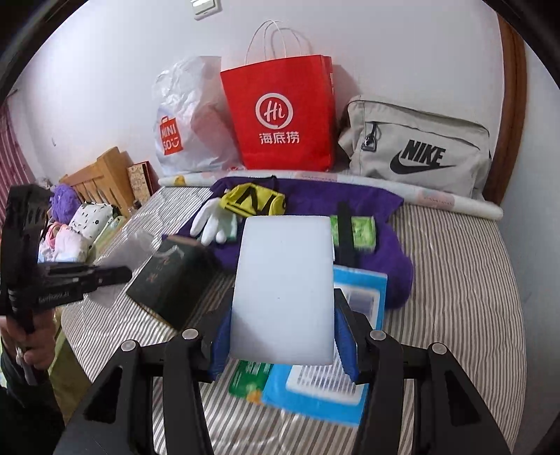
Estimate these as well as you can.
Input: What's the camera's distance to the point at column 368, row 351, in inches? Tell me briefly.
Output: Looks like 2.8 inches.
Input: Please tell me whether the point at column 125, row 212 or the point at column 304, row 326 is farther from the camera. Tell me briefly.
Output: Farther: the point at column 125, row 212
Input: In this picture, how far from the camera is the point at column 305, row 340, in inches? Tell me briefly.
Output: That's 3.7 inches.
Input: Verify: the point at column 331, row 397 has smaller depth from the camera than the point at column 439, row 236. Yes or no?
Output: yes
Input: Depth of the point at column 122, row 210 from the viewer, in inches? Tell me briefly.
Output: The camera is 37.0 inches from the point at column 122, row 210.
Input: Let me check the distance from the point at column 331, row 397 to the point at column 305, row 340. Answer in inches. Tell me briefly.
Output: Around 3.7 inches, point to point.
Input: The point at column 368, row 351 and the point at column 304, row 326: distance, in inches? Tell me briefly.
Output: The distance is about 1.4 inches.
